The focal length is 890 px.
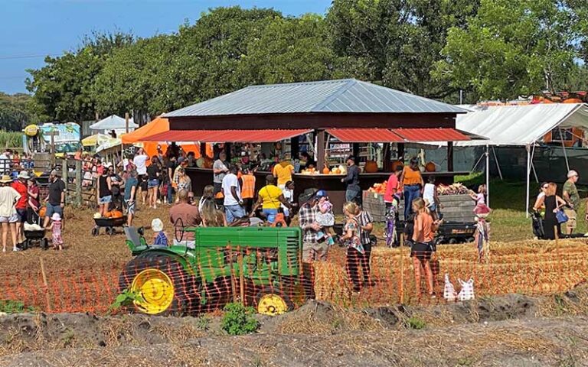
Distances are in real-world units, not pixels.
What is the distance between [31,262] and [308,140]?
17.1 metres

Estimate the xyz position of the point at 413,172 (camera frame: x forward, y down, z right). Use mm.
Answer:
(19328, -242, 2591)

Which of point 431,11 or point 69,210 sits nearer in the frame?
point 69,210

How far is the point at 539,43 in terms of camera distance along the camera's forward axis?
84.3 feet

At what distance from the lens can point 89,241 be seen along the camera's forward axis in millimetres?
18859

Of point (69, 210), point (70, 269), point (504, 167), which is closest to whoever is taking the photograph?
point (70, 269)

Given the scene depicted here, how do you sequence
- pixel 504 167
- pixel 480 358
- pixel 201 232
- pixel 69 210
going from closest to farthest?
pixel 480 358 < pixel 201 232 < pixel 69 210 < pixel 504 167

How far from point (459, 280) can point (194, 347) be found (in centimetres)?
482

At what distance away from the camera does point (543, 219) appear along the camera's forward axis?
55.7 ft

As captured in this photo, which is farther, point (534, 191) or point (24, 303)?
point (534, 191)

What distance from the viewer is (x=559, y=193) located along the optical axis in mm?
27156

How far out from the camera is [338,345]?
8.21m

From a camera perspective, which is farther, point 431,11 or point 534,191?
point 431,11

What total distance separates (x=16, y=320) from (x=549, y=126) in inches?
653

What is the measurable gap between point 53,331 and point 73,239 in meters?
10.7

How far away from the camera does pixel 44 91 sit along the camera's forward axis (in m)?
71.6

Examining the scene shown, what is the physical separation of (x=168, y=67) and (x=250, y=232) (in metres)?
45.6

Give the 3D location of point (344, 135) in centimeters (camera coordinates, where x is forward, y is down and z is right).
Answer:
(2289, -123, 131)

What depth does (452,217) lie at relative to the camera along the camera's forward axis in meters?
19.3

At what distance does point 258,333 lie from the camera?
8836 mm

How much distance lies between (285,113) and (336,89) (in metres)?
2.50

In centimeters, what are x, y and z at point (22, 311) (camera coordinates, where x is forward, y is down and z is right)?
(999, 144, -305)

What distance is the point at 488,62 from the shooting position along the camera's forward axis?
86.9 feet
